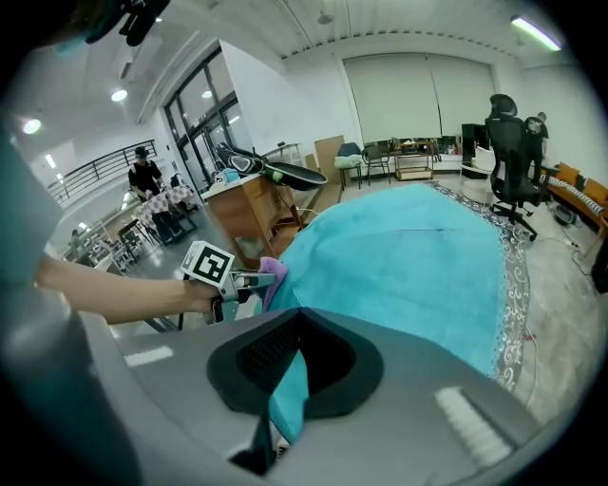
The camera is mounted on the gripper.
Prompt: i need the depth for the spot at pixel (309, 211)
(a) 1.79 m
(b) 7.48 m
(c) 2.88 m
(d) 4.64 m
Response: a

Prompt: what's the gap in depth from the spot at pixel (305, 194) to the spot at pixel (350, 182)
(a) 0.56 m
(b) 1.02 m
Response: a

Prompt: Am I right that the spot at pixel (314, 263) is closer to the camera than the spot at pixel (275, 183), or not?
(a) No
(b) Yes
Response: b

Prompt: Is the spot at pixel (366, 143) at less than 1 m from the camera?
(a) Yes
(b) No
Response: b

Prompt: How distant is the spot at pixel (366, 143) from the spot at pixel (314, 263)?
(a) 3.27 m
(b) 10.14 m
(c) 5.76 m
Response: a

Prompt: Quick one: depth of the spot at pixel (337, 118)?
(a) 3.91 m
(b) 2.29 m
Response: b

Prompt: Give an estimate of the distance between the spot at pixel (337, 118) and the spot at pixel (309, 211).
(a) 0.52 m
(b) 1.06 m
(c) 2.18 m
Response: c

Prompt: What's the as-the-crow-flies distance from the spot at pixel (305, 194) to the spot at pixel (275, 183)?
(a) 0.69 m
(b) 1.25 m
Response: b

